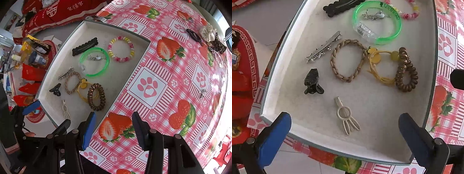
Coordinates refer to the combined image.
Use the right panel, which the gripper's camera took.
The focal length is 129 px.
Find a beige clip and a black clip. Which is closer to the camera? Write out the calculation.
Beige clip: pixel (346, 117), depth ≈ 16.7 cm
Black clip: pixel (346, 2), depth ≈ 19.2 cm
Depths: 16.7 < 19.2
Closer: beige clip
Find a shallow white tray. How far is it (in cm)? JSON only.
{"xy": [433, 50], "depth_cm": 15.6}
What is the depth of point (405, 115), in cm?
10.0
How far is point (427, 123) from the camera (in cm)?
16.5
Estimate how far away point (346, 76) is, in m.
0.18
